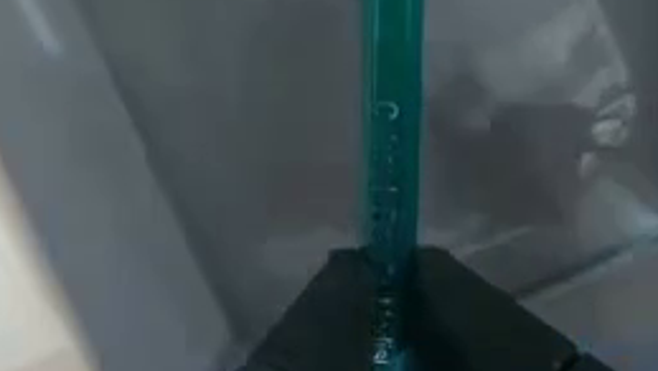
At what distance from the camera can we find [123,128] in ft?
0.58

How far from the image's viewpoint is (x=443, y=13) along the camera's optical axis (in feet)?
0.56

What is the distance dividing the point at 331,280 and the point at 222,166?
0.09 m

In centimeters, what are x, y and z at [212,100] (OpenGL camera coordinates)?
(-2.5, 1.8, -17.5)

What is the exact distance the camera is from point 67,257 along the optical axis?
0.594 ft

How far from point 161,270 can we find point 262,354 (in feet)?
0.36

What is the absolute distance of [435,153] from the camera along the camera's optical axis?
0.17 metres

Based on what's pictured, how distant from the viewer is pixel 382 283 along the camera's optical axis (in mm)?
97

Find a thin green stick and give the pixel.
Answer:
(389, 57)

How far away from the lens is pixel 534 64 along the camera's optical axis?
0.17 m

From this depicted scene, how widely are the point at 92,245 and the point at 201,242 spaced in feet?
0.08

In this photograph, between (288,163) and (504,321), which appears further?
(288,163)

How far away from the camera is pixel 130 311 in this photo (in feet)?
0.60

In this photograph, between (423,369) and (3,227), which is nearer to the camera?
(423,369)

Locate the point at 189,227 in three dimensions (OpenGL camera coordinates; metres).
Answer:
(-0.030, -0.009, -0.179)

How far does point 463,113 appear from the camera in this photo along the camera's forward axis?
0.571 feet
